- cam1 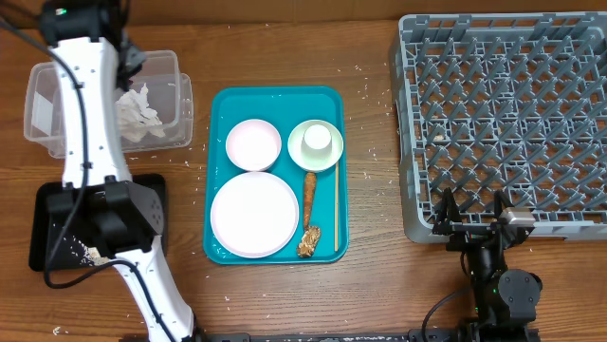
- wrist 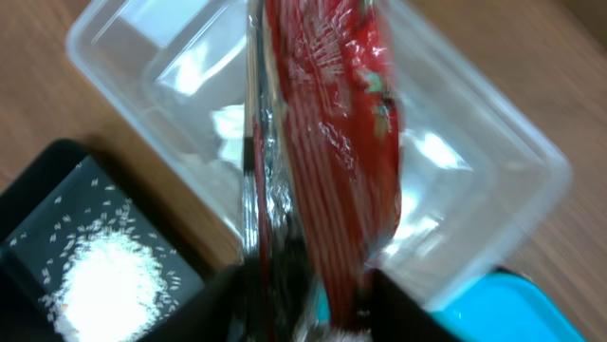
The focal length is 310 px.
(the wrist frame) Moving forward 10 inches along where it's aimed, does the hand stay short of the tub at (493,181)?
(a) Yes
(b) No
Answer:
b
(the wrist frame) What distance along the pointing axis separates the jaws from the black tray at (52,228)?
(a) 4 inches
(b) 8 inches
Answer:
b
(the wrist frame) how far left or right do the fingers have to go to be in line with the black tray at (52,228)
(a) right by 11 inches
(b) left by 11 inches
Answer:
b
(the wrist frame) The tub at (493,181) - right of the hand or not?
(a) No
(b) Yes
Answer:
b
